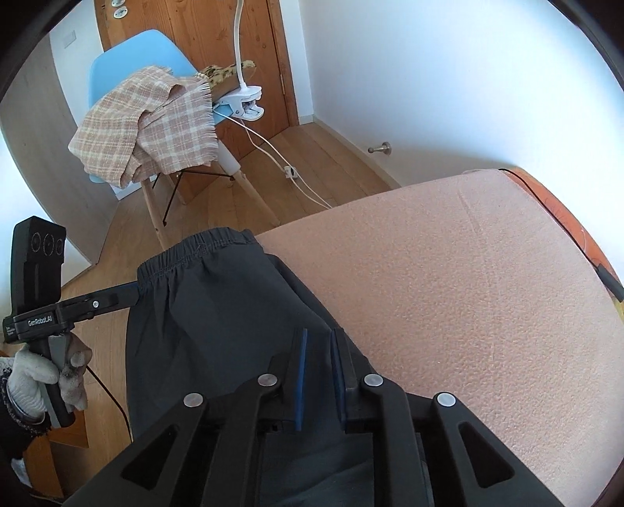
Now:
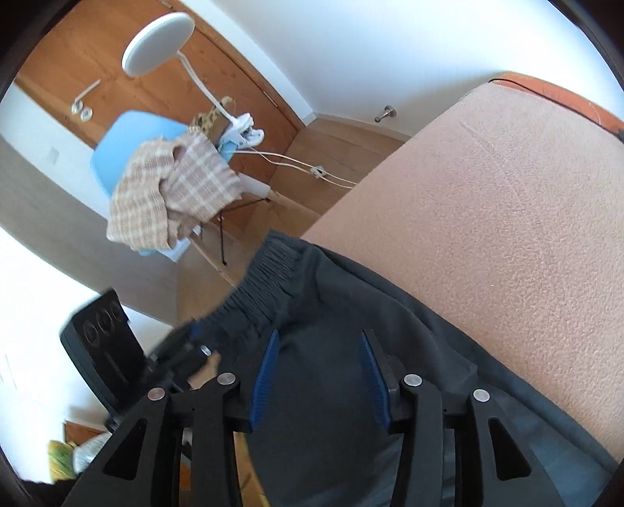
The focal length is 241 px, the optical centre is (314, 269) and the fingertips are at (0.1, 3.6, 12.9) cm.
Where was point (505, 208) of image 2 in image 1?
[473, 294]
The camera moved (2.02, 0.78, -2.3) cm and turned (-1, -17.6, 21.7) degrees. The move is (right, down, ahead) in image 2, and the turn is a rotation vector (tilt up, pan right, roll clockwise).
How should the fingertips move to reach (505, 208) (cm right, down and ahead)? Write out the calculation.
Match in image 1: (473, 294)
Lens distortion: too large to triangulate
Depth ~ 14.2 cm
Right of the camera ~ 15.2 cm
Down from the camera ~ -4.8 cm
Offset = (right, down, depth) - fingertips = (15.2, -4.8, 14.2) - (0.1, 3.6, 12.9) = (15.1, -8.4, 1.3) cm
Between the fingers? no
